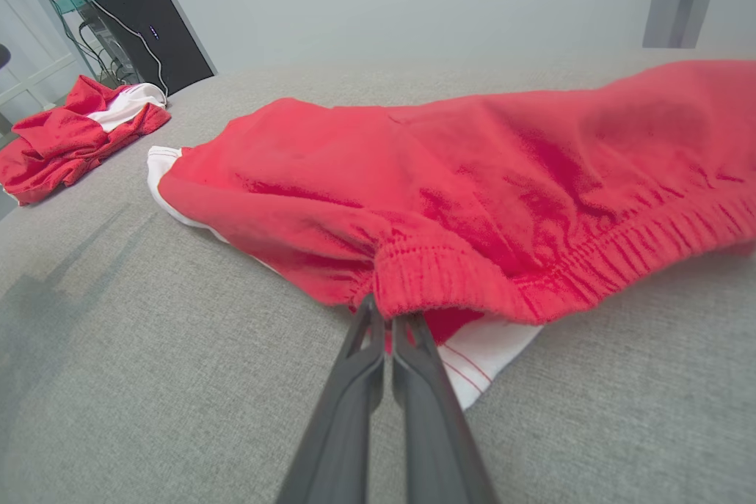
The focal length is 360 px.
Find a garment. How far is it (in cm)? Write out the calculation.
Location: (500, 173)
Endpoints: (495, 94), (519, 351)
Apparent span = √((519 - 495)² + (351 - 94)²) = 258 px
Physical span ≈ 9.9 cm
Distance = focal length · physical span / apparent span = 360 · 9.9 / 258 = 13.8 cm
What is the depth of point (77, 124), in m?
0.377
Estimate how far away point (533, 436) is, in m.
0.119
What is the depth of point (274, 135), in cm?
23.7
